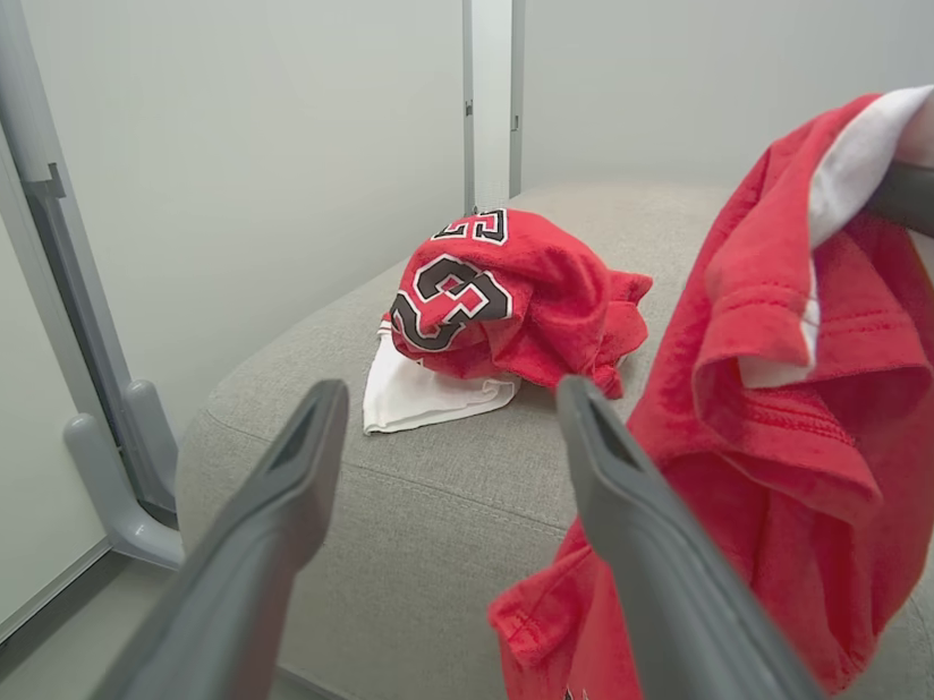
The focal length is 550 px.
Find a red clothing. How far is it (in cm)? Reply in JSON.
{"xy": [510, 305], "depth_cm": 33.5}
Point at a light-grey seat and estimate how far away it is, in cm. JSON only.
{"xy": [455, 497], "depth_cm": 34.3}
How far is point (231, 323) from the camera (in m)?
0.804
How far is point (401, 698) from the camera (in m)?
0.405
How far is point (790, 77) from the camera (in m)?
1.112
